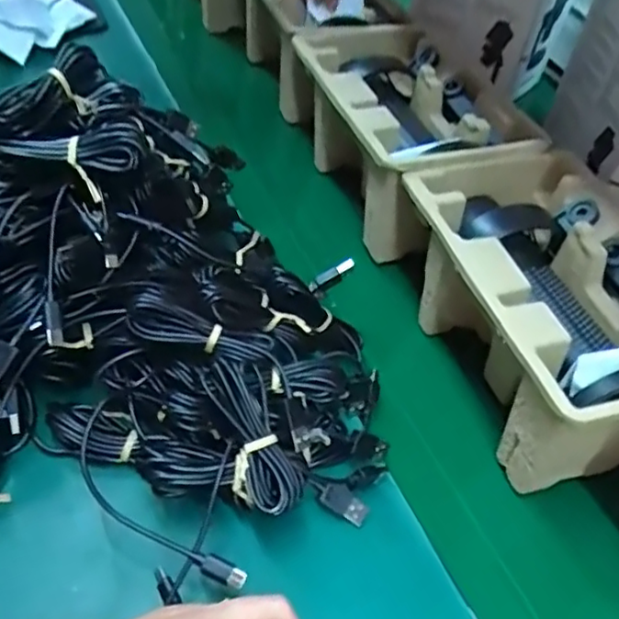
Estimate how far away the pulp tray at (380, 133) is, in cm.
56.0
